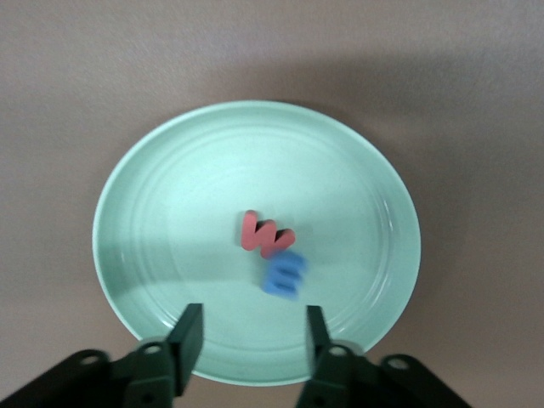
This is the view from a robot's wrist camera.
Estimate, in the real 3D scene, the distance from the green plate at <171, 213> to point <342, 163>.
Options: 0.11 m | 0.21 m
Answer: 0.11 m
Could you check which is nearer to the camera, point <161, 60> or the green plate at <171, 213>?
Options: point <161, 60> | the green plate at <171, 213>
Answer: point <161, 60>
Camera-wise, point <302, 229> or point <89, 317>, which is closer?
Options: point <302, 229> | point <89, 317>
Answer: point <302, 229>
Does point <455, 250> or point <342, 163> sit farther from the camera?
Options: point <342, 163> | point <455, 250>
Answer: point <455, 250>
